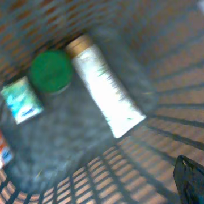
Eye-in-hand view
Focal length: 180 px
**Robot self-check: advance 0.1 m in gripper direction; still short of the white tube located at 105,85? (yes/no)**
Yes.

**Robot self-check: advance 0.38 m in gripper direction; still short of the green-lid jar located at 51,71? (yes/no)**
No.

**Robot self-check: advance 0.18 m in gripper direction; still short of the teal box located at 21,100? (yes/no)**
Yes.

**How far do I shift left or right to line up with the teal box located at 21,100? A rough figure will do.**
13 cm left.

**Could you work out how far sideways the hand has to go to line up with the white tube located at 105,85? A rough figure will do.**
4 cm right.

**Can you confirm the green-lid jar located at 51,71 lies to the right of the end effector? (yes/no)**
No.

